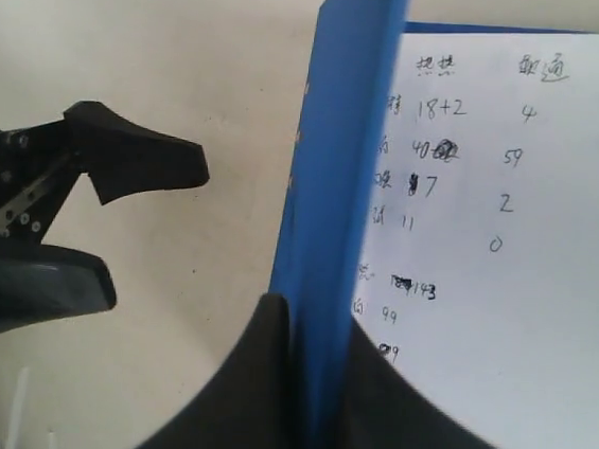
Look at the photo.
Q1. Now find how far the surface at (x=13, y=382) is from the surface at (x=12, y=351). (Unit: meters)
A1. 0.028m

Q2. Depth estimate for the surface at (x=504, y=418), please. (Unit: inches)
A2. 6.9in

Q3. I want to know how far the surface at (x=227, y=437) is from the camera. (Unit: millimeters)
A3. 66mm

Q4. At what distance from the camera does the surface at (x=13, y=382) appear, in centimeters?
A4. 48.1cm

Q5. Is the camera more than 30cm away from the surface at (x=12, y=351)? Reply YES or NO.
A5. YES

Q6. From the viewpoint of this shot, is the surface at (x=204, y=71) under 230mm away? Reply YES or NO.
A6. NO

